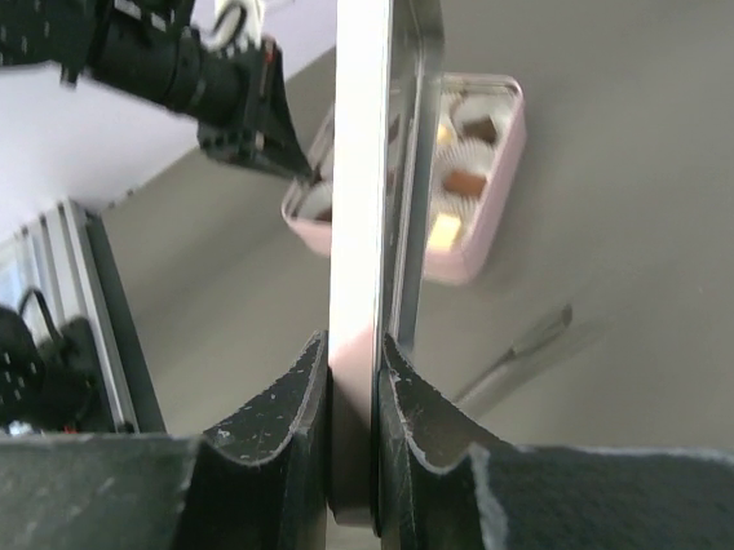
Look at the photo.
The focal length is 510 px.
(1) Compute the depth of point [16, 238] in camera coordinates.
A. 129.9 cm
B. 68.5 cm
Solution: B. 68.5 cm
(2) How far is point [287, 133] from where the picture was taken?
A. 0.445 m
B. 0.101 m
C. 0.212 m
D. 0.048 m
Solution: A. 0.445 m
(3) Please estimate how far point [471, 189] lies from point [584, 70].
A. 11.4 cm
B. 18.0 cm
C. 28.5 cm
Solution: B. 18.0 cm
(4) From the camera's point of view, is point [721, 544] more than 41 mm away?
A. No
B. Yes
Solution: A. No
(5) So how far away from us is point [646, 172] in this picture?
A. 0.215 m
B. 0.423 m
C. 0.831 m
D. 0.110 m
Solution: B. 0.423 m
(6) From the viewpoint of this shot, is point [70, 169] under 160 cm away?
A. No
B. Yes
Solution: B. Yes
